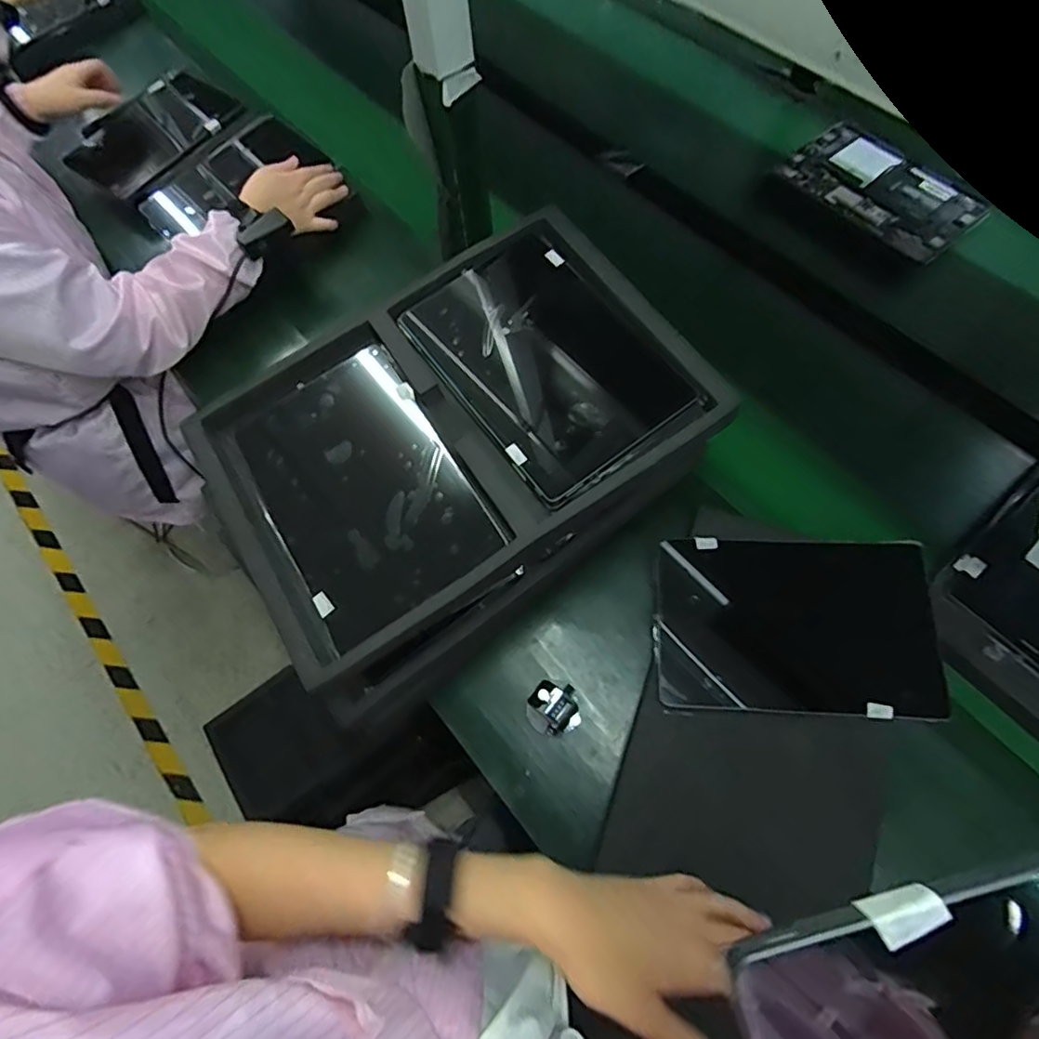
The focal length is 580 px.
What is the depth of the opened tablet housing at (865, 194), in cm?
86.8
